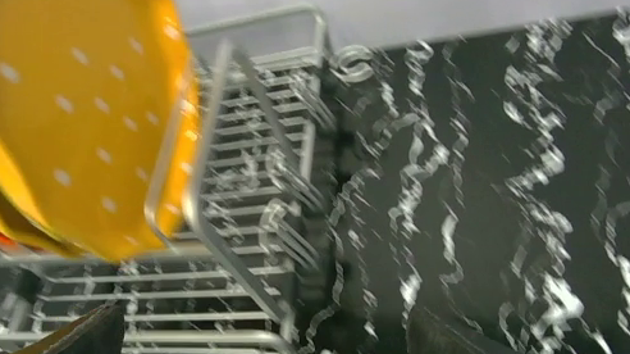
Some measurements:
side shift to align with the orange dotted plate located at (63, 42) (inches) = left: 4.3
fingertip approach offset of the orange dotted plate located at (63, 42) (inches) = 7.1
